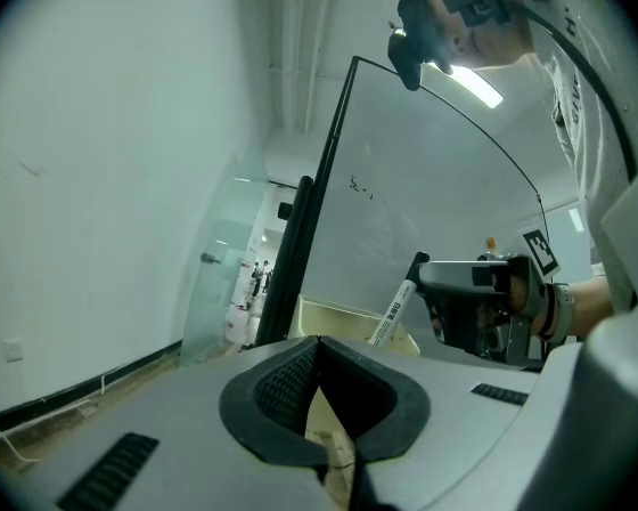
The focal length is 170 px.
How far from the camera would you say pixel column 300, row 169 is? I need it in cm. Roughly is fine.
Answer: 268 cm
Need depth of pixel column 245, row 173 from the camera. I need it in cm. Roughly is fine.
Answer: 208 cm
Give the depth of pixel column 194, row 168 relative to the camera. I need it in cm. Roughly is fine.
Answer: 125 cm
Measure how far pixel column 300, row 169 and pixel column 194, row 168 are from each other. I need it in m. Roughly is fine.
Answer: 1.77 m
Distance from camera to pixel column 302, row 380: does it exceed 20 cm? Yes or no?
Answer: No
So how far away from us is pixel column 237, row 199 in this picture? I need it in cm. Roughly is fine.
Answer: 203 cm
